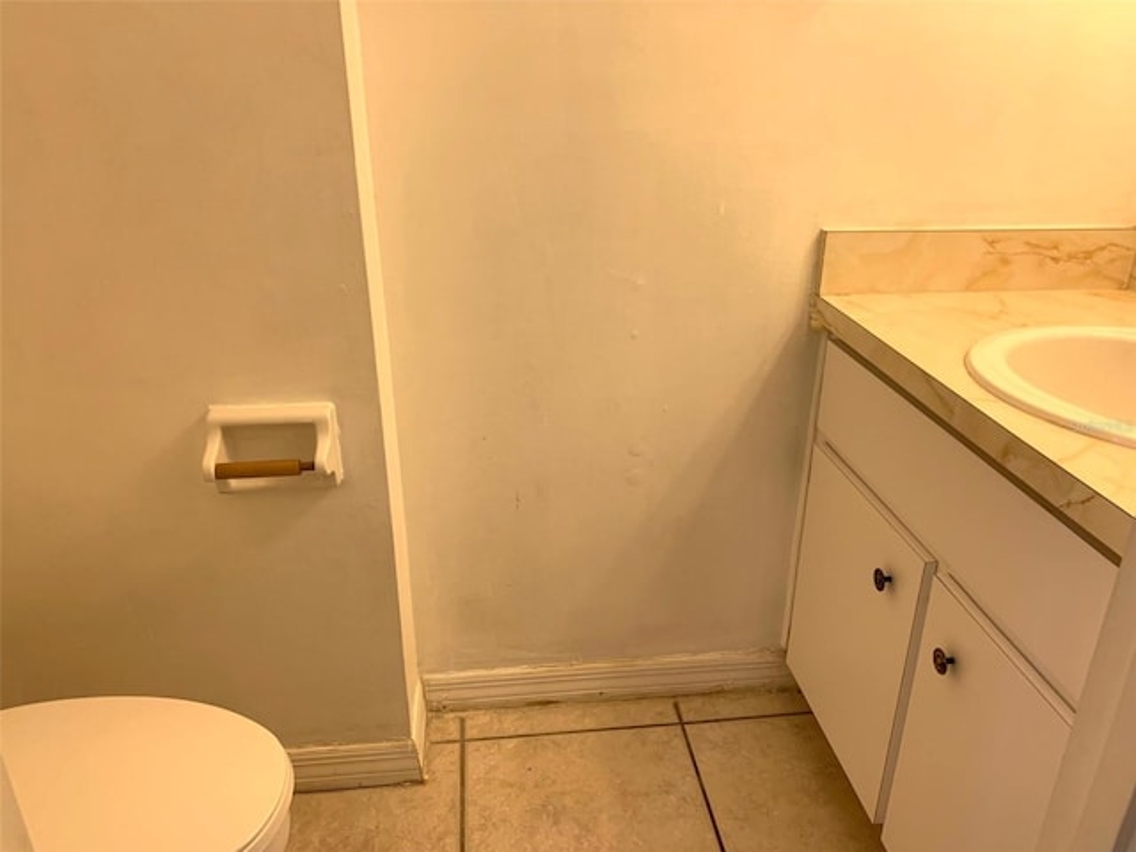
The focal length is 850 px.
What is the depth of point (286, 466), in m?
1.272
